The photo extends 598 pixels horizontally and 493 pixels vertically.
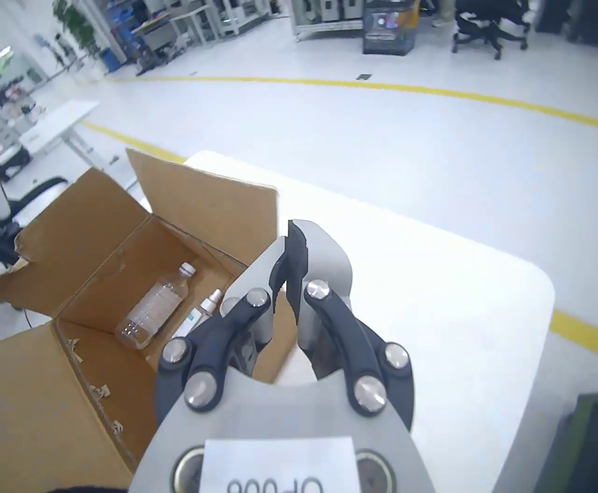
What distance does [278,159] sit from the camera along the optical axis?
5.448 feet

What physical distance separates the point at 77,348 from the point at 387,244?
0.537 m

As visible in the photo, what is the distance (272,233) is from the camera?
0.231 m

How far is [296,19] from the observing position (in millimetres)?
2760

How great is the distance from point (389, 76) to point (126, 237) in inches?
95.05

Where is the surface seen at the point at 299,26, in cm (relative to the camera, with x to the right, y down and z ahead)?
(13.5, -283.4, 279.4)

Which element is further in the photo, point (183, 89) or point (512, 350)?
point (183, 89)

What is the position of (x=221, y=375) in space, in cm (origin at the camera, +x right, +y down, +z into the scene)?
(-1.9, 3.7, 6.1)

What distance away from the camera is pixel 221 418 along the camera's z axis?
53 mm

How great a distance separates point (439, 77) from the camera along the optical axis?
172.5cm

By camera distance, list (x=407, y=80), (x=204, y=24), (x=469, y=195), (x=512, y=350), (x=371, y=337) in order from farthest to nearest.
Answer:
(x=204, y=24)
(x=407, y=80)
(x=469, y=195)
(x=512, y=350)
(x=371, y=337)

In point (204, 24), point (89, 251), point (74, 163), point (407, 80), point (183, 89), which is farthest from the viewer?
point (204, 24)

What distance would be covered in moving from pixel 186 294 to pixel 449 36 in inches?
131.03

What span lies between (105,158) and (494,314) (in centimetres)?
334.2

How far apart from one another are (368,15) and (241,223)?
2946mm

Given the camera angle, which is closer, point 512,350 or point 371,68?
point 512,350

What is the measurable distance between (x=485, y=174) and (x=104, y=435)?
1.683 metres

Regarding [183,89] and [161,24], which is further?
[161,24]

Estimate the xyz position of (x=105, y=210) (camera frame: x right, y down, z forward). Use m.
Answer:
(-0.300, -0.049, 0.358)

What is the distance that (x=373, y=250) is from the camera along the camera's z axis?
1.409 feet

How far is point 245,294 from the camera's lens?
9.0 centimetres

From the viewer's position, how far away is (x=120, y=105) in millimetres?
3418

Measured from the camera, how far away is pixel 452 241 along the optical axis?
0.395 metres
